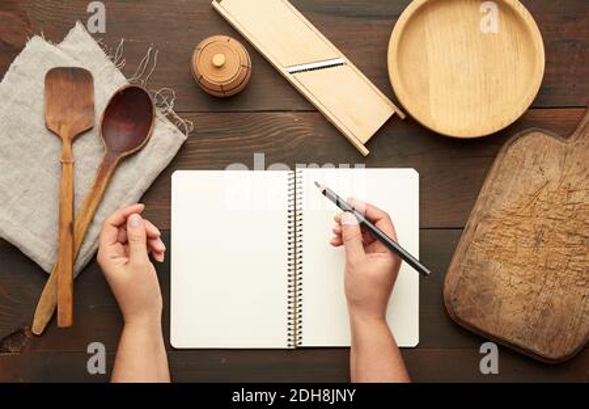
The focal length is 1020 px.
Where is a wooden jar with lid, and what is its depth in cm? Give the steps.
Location: (221, 66)
Endpoints: (206, 38), (237, 92)
Size in pixels = sqrt((237 - 206)^2 + (92 - 38)^2) = 62 px
Physical size: about 7.2 cm
Distance = focal length * physical size / size in pixels = 1020 * 7.2 / 62 = 118.5 cm
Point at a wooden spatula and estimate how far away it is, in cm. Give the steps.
Location: (68, 127)
Endpoints: (63, 327), (68, 67)
Size in pixels = sqrt((68 - 63)^2 + (327 - 67)^2) = 260 px
Physical size: about 30.7 cm
Distance = focal length * physical size / size in pixels = 1020 * 30.7 / 260 = 120.4 cm
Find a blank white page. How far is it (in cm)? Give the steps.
Location: (229, 260)
Endpoints: (228, 348), (229, 171)
Size in pixels = sqrt((229 - 228)^2 + (348 - 171)^2) = 177 px
Physical size: about 21.1 cm
Distance = focal length * physical size / size in pixels = 1020 * 21.1 / 177 = 121.6 cm
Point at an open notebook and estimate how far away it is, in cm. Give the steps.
Location: (278, 256)
Endpoints: (173, 272), (416, 235)
Size in pixels = sqrt((416 - 173)^2 + (272 - 235)^2) = 246 px
Physical size: about 29.4 cm
Distance = focal length * physical size / size in pixels = 1020 * 29.4 / 246 = 121.9 cm
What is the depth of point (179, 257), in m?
1.221
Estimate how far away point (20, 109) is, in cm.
121.6
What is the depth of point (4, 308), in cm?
121.8
